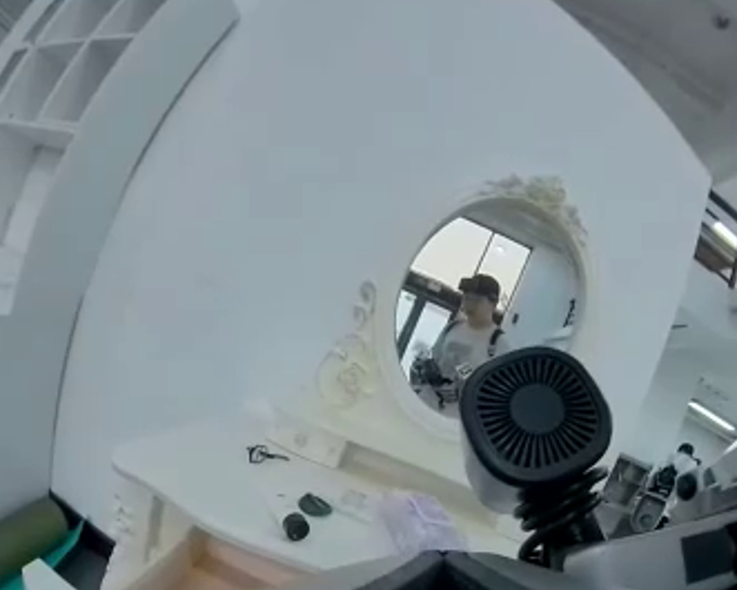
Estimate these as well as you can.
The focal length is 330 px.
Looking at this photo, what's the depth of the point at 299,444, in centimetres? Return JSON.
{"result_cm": 65.8}
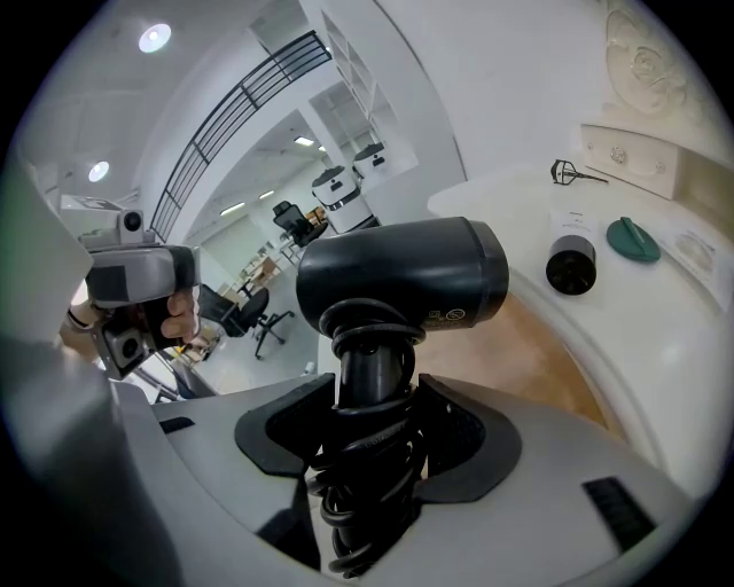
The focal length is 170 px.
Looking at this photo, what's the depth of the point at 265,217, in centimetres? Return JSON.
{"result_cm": 427.2}
